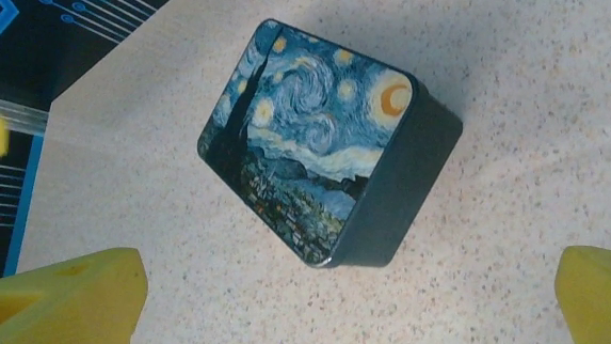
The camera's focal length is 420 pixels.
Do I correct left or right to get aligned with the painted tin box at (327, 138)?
left

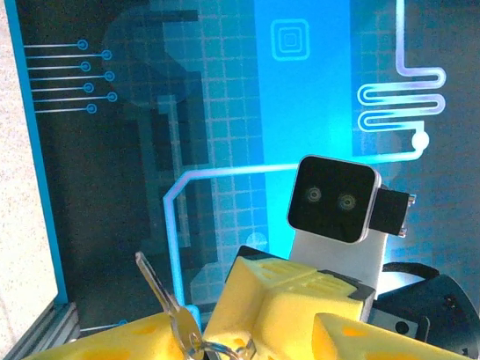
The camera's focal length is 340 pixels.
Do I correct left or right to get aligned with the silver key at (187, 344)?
left

